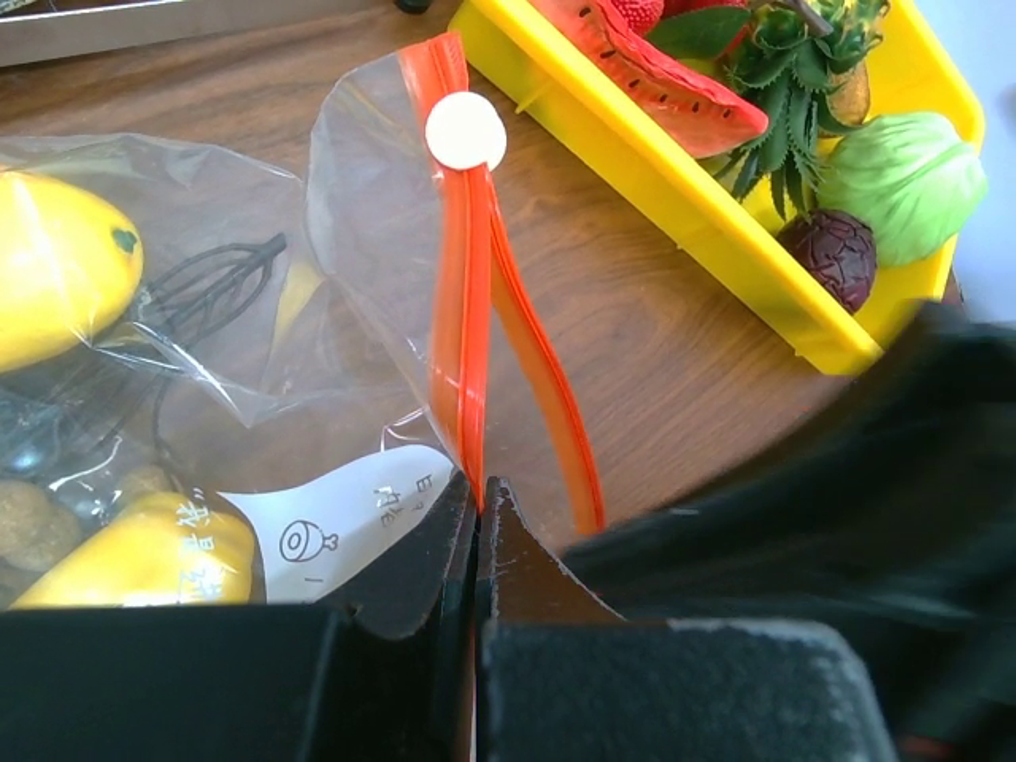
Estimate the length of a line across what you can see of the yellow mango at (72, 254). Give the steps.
True size ≈ 5.1 cm
Endpoints: (72, 184), (72, 346)
Size in the image = 346 - 184 = 162 px
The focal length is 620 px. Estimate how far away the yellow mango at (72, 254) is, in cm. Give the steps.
Distance = focal length · true size / size in the image = 620 · 5.1 / 162 = 19.5 cm
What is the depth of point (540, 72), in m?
0.292
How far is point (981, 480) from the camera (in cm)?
10.5
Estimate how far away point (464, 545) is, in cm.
9.9
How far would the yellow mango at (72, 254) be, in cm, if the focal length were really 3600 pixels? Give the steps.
Distance = focal length · true size / size in the image = 3600 · 5.1 / 162 = 113.3 cm
